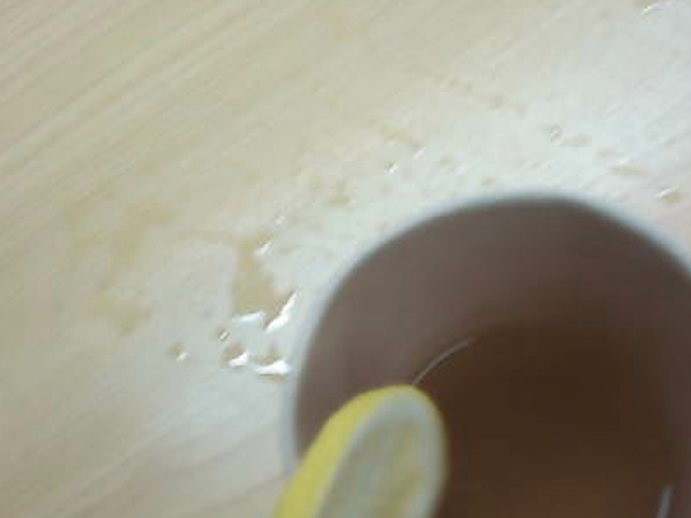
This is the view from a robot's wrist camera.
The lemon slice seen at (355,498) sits 10.8 cm from the camera.
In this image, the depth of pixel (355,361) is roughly 14.3 cm.
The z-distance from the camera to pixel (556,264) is 14.3 cm.
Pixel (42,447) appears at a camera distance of 24.1 cm.
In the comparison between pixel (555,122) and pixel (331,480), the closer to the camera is pixel (331,480).
